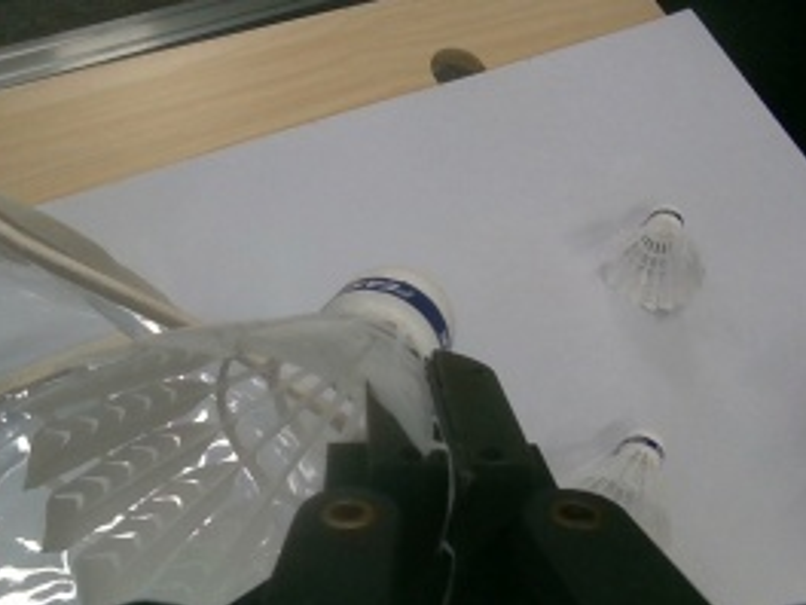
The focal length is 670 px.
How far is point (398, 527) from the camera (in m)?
0.071
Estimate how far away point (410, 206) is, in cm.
44.5
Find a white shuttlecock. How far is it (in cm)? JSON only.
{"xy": [654, 270], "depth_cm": 48.0}
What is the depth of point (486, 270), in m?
0.444
